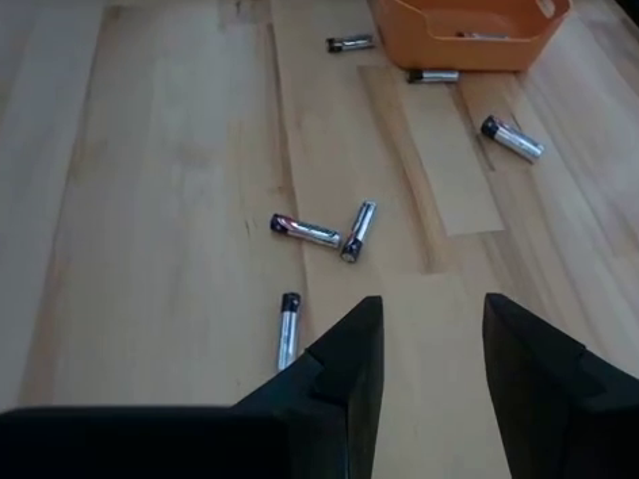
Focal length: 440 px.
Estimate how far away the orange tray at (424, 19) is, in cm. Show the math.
Physical span ≈ 14.5 cm
Edges: (379, 31), (554, 31)
Span in the image = 554 - 379 = 175 px
Depth = focal length × physical span / span in the image = 440 × 14.5 / 175 = 36.5 cm
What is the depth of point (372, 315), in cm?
9.1
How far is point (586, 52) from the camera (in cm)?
43.4
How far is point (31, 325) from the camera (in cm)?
22.2
